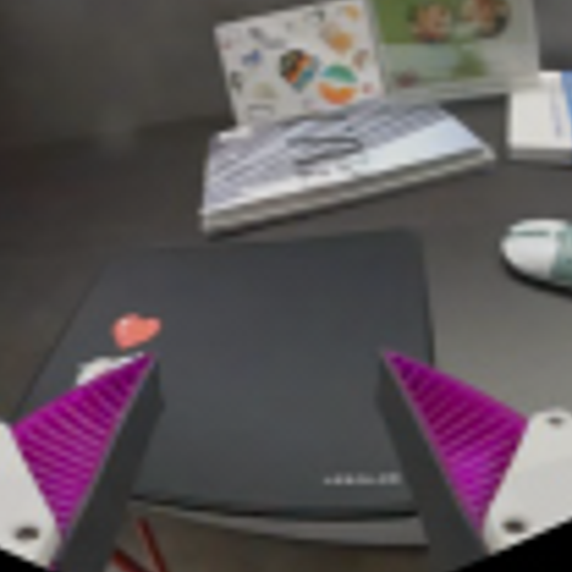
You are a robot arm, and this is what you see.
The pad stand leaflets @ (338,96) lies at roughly 62 cm from the camera.
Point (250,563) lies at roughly 113 cm from the camera.
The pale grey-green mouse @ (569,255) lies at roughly 30 cm from the camera.
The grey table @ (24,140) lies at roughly 84 cm from the camera.
